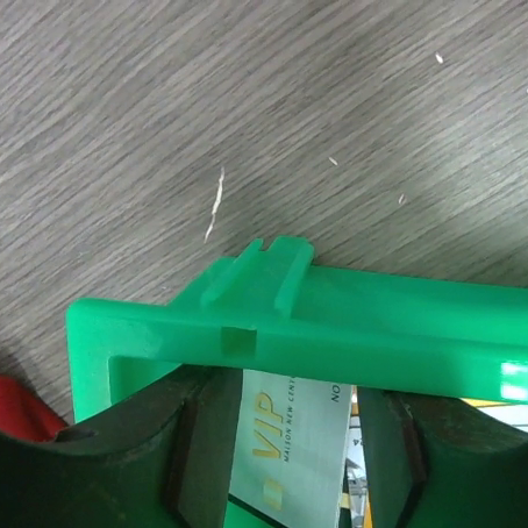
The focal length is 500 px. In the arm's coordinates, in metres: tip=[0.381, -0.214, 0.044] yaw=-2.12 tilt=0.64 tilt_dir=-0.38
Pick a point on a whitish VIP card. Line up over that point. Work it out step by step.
Whitish VIP card: pixel (286, 476)
Spot straight below the gripper: (308, 314)
Offset right in the image ≈ -0.005 m
Offset up in the image ≈ -0.051 m
Image right, in the arm's axes = (cos(yaw), sin(yaw)) = (cos(-2.12), sin(-2.12)) = (-0.522, -0.853)
Image up, in the arm's axes = (-sin(yaw), cos(yaw)) = (0.853, -0.522)
Move = offset right × image right + offset up × image up = -0.005 × (-0.522, -0.853) + (-0.051) × (0.853, -0.522) = (-0.041, 0.031) m
New position = tip + move = (0.381, -0.214) + (-0.041, 0.031) = (0.340, -0.183) m
Length of the move = √((-0.041)² + 0.031²) = 0.051 m
Lined up to begin with (within 0.02 m)? 0.051 ≥ 0.02, so no
